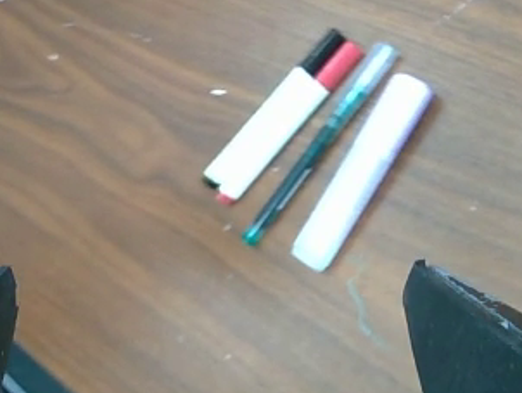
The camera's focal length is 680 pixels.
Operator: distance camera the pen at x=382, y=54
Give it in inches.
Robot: 15.2 in
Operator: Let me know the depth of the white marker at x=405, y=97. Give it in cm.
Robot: 36.6 cm
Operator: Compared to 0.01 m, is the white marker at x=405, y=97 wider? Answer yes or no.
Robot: yes
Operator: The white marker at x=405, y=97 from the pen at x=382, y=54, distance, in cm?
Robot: 3.4 cm
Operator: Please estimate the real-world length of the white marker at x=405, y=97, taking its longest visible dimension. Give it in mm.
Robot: 117 mm
